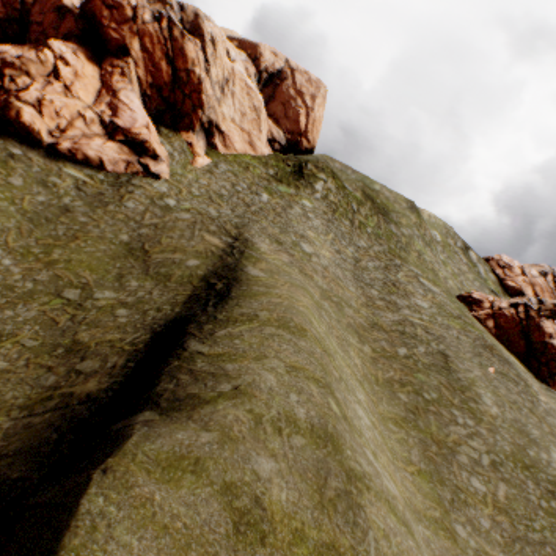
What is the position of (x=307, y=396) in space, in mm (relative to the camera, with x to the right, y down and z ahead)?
(1016, 4062, 16531)

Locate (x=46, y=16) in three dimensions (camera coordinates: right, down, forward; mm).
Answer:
(-18186, -20216, 44358)

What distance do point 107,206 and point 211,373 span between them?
20791mm

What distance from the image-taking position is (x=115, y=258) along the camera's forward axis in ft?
94.2

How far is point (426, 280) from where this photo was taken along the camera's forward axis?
44.7 meters

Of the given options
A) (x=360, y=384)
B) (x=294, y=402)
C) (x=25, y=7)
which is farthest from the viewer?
(x=25, y=7)

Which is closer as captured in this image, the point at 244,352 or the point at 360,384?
the point at 244,352

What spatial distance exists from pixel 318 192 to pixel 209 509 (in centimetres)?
4054

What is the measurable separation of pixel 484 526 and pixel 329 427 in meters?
9.61

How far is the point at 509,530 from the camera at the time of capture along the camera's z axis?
1963 centimetres

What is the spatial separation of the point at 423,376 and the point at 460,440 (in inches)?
204

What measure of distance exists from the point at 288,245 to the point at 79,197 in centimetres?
1398

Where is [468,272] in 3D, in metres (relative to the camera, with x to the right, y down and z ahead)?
(22.29, -0.35, 58.07)

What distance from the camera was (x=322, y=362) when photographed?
64.6ft

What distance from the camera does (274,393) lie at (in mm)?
15896

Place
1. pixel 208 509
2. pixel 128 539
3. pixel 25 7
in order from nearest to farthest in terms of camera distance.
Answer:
1. pixel 128 539
2. pixel 208 509
3. pixel 25 7

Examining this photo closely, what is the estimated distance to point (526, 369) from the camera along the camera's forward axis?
38.2 metres

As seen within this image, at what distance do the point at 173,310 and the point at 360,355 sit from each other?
10463 millimetres

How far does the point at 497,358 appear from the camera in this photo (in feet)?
114

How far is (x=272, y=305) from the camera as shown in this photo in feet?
74.8

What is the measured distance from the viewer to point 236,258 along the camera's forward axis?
29.9 m

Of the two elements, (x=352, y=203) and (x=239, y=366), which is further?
(x=352, y=203)

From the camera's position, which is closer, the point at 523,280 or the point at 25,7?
the point at 25,7
